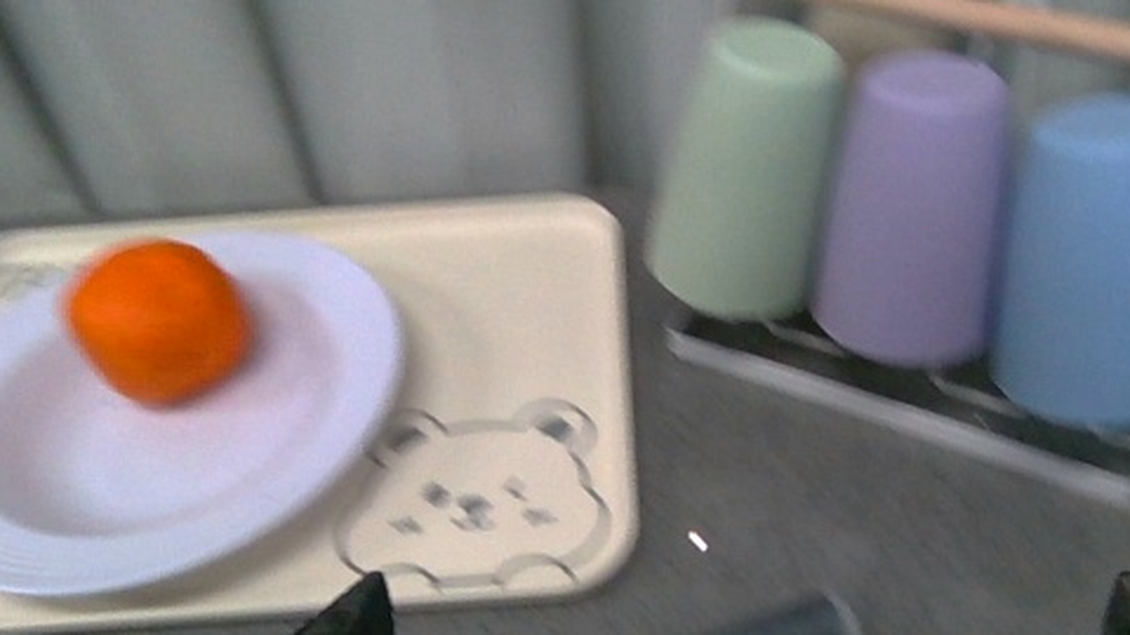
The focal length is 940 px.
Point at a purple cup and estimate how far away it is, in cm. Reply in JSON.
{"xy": [912, 208], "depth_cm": 35.2}
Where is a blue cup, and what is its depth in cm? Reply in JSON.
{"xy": [1100, 262], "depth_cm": 32.8}
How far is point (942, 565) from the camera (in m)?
0.392
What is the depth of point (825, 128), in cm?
36.6
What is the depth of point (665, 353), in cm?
48.9
